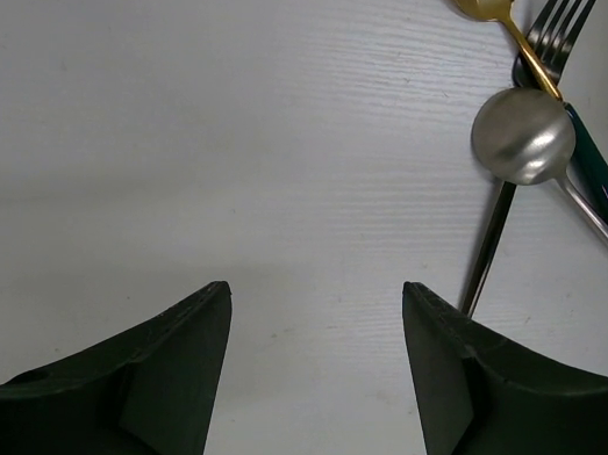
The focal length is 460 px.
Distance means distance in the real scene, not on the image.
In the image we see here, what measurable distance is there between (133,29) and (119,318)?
5.53 inches

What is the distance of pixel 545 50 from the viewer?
228mm

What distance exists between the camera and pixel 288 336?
24.9 centimetres

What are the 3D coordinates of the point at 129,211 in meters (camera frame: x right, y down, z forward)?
(-0.085, -0.008, 0.228)

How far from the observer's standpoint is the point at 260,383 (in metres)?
0.253

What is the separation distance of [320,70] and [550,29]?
0.119 metres

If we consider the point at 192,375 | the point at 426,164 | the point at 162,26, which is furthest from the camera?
the point at 426,164

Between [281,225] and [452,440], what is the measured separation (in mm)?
164

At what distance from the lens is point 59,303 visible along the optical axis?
23.4 centimetres

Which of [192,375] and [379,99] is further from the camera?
[379,99]

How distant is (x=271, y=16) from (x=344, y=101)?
0.170 feet

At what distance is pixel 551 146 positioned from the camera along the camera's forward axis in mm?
224

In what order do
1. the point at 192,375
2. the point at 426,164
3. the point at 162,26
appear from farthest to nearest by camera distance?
the point at 426,164
the point at 162,26
the point at 192,375

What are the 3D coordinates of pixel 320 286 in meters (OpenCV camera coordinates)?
(0.009, 0.032, 0.245)

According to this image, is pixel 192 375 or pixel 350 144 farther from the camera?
pixel 350 144

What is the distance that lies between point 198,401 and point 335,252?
138mm

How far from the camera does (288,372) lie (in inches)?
9.96

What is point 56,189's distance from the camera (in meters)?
0.223

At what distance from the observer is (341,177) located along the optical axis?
234 mm

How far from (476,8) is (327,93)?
0.082 metres

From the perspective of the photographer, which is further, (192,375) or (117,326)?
(117,326)

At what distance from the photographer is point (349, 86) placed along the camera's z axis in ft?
0.742

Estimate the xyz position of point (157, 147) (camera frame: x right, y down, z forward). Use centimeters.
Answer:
(-7.0, -3.8, 22.4)
